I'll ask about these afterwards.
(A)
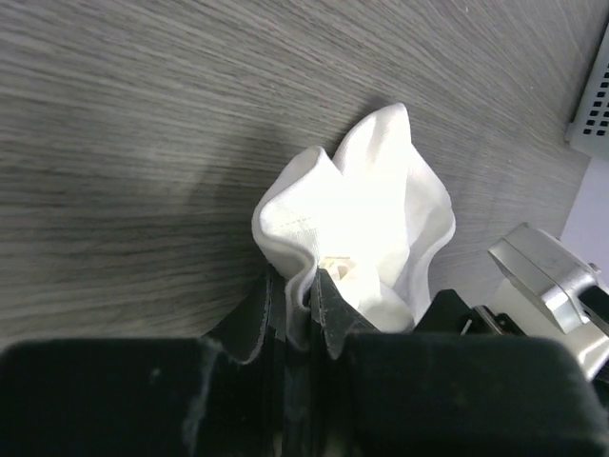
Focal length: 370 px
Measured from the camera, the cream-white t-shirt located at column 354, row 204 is 17.7 cm away.
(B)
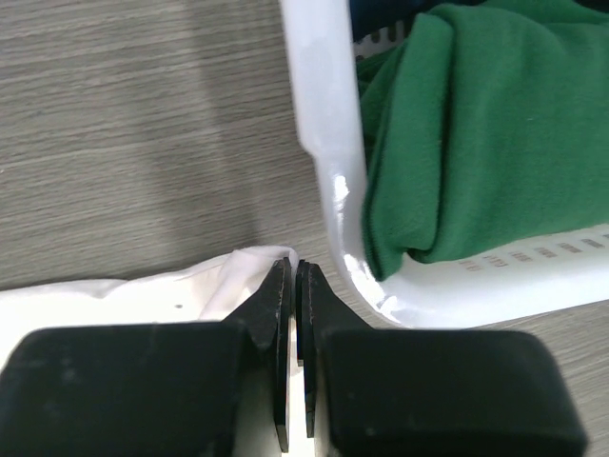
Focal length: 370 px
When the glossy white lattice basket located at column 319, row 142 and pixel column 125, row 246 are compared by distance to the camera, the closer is the glossy white lattice basket located at column 319, row 142.
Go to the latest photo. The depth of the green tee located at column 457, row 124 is 11.0 cm.
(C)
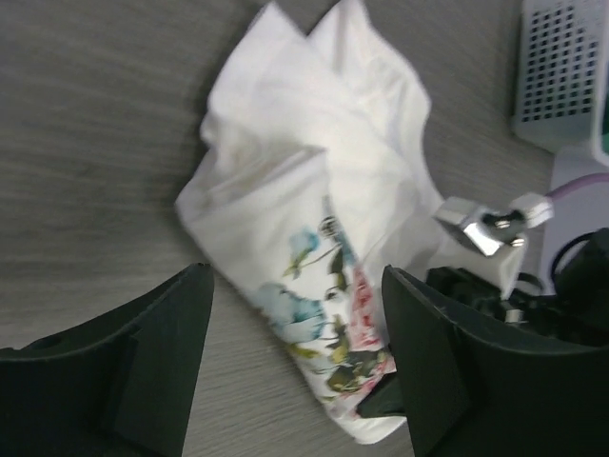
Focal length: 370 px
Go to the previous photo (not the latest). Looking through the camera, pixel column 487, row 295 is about 11.9 cm away.
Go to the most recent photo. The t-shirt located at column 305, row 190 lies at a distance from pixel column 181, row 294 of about 9.9 cm.
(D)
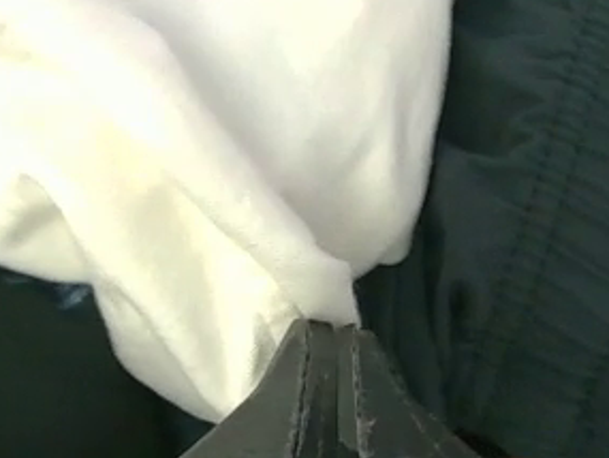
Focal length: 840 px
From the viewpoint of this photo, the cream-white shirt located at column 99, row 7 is 15.5 cm away.
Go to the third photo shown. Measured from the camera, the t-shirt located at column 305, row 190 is 19.7 cm away.
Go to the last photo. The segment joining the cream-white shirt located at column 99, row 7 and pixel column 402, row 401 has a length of 9.4 cm.
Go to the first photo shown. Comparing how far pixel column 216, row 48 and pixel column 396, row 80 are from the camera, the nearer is pixel column 216, row 48.
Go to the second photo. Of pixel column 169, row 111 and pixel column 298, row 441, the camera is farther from pixel column 298, row 441.
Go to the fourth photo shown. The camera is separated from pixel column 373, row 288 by 17.8 cm.
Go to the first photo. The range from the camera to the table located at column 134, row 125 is 10.7 cm.
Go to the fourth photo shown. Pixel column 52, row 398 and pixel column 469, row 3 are 11.9 cm apart.
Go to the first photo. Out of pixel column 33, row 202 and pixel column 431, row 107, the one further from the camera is pixel column 431, row 107.
